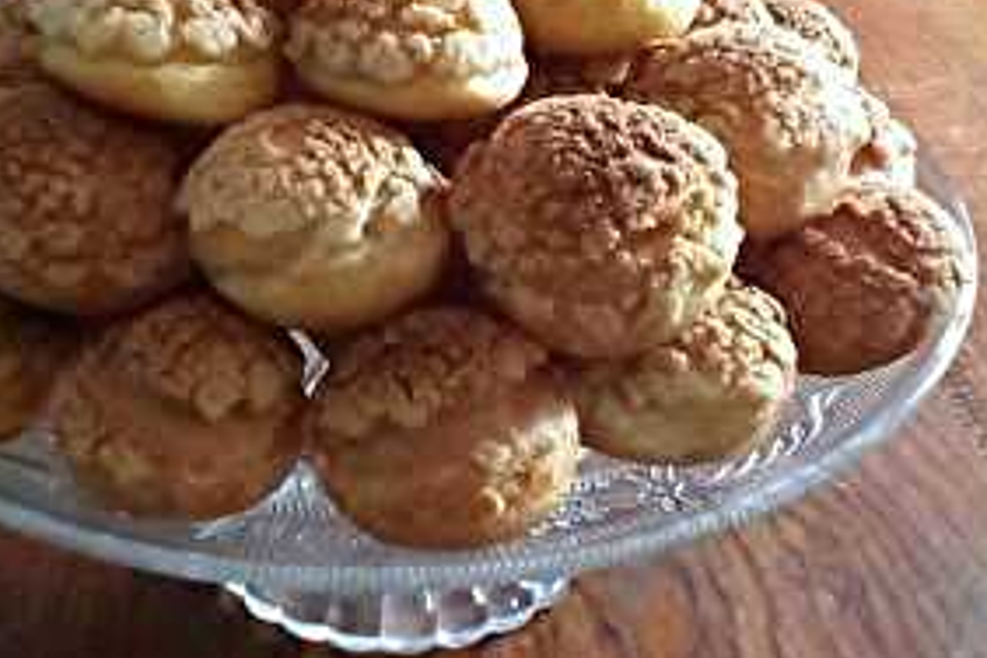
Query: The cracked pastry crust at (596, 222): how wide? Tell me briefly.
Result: Roughly 6.5 cm.
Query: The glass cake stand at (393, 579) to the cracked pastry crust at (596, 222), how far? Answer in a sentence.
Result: My estimate is 9.3 cm.
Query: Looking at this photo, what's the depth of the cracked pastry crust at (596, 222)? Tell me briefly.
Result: 49.9 cm or so.
